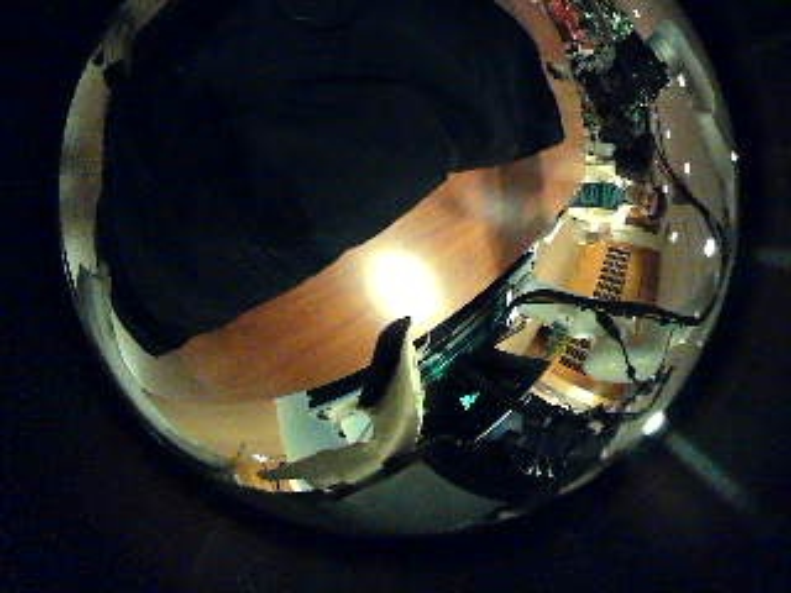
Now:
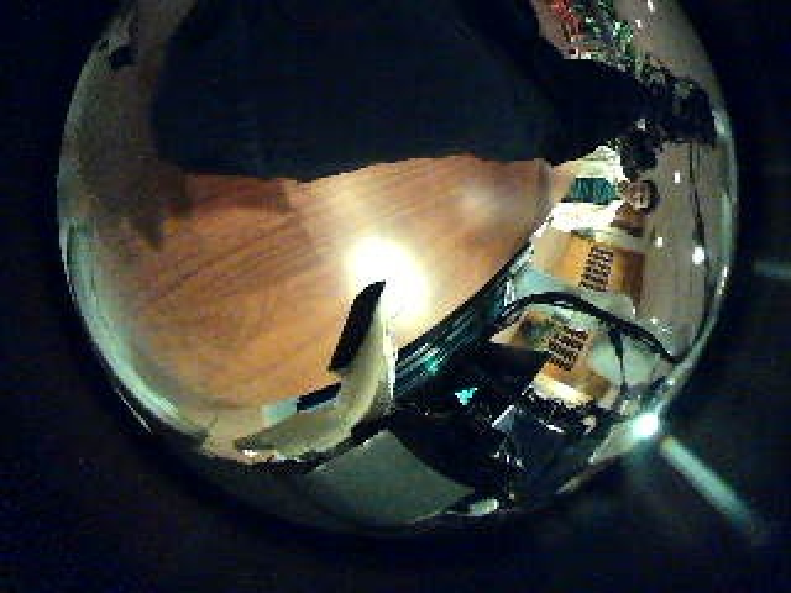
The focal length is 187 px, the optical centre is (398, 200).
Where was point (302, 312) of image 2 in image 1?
[314, 319]
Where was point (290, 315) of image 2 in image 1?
[306, 320]
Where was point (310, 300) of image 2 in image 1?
[320, 310]
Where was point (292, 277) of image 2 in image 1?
[307, 295]
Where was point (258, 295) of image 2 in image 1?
[283, 307]
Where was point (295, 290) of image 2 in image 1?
[309, 303]
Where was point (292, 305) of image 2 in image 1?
[307, 313]
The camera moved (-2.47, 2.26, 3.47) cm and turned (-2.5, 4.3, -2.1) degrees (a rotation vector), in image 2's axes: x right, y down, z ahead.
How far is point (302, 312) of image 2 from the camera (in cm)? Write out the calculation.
Same point in image 1: (314, 319)
Lens distortion: too large to triangulate
Estimated depth ≈ 8.9 cm
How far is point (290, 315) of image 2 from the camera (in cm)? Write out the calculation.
Same point in image 1: (306, 320)
Lens distortion: too large to triangulate
Estimated depth ≈ 8.5 cm
